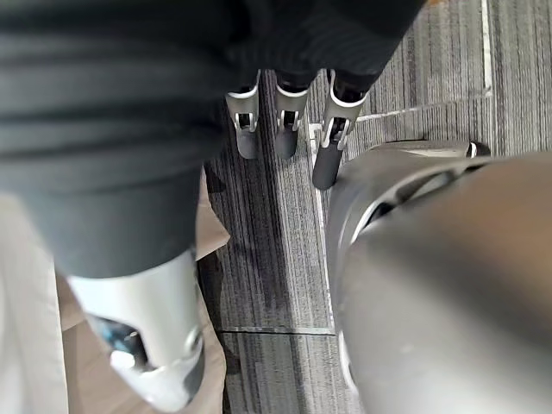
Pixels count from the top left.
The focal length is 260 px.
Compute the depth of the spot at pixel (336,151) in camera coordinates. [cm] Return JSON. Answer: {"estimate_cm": 15.2}
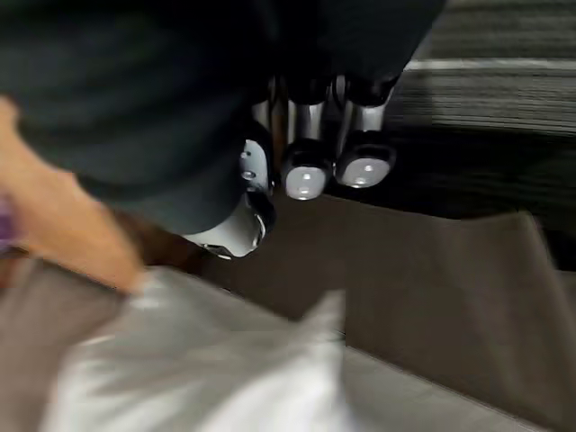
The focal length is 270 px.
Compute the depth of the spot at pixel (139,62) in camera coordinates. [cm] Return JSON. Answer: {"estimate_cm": 4.6}
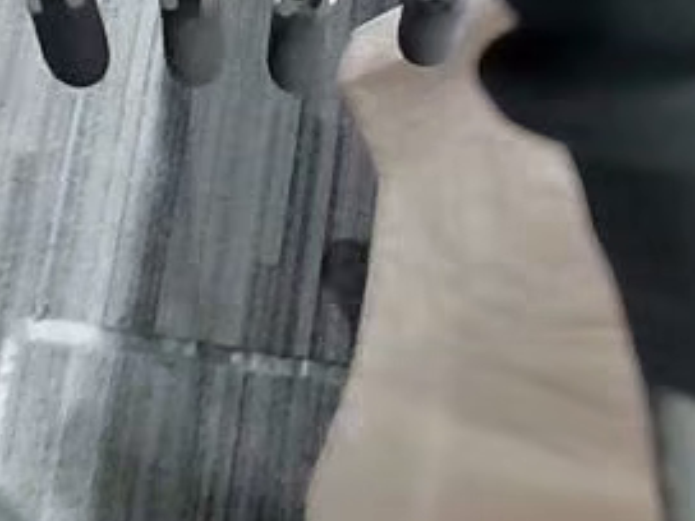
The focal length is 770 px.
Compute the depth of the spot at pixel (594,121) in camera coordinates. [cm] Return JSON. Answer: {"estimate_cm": 6.2}
